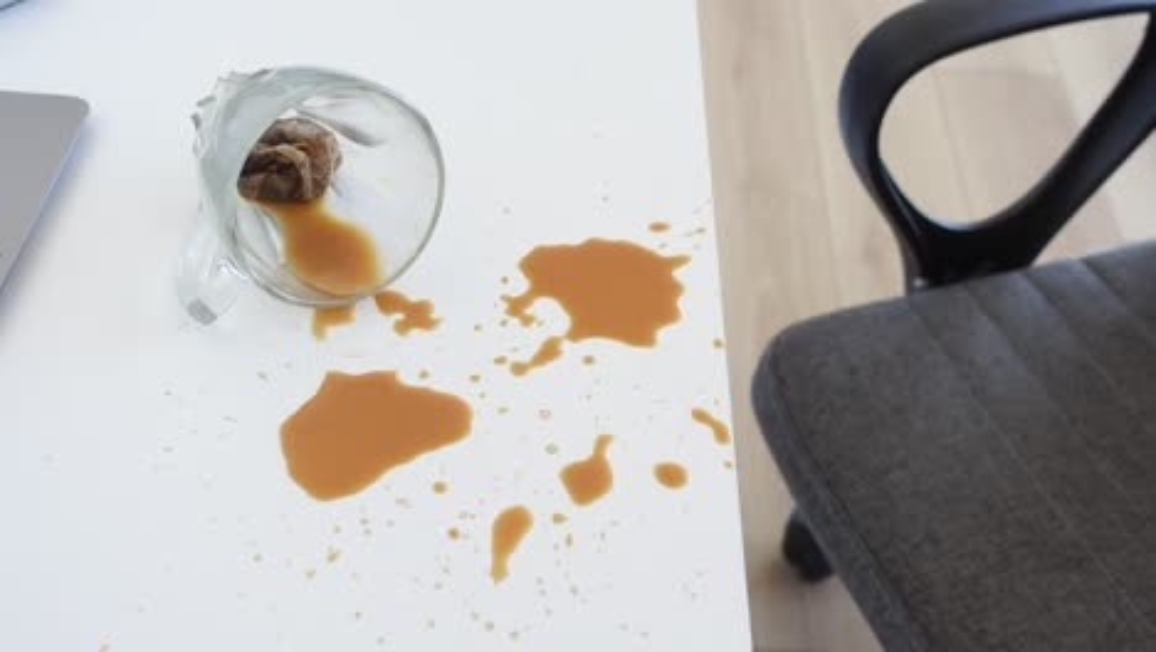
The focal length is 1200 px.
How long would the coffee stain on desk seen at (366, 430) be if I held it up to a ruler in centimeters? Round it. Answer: 7 centimetres.
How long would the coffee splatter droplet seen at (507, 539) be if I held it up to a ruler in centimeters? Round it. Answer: 3 centimetres.
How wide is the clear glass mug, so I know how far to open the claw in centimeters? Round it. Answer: That'd be about 9 centimetres.
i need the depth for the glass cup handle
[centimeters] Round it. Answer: Its depth is about 47 centimetres.
